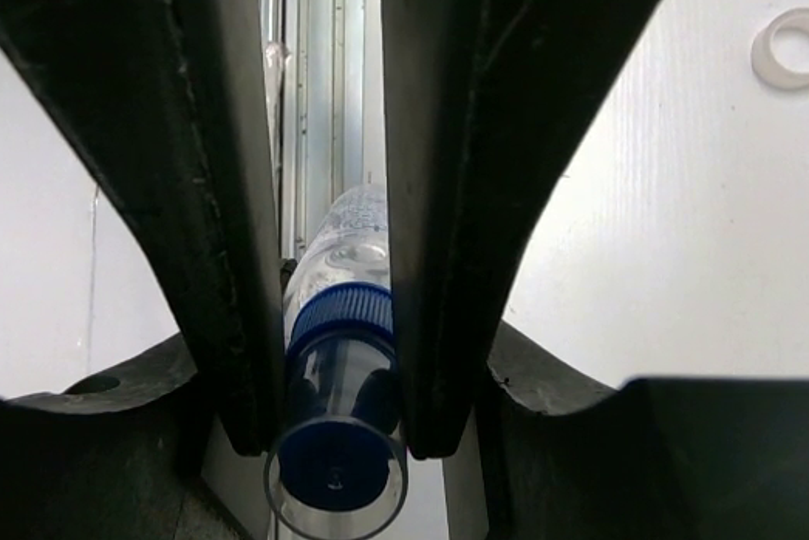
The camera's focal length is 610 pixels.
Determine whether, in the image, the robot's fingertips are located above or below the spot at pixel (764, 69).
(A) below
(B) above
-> (A) below
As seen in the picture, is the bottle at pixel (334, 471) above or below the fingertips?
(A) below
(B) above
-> (A) below
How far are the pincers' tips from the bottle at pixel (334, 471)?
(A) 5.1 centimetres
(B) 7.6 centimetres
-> (B) 7.6 centimetres
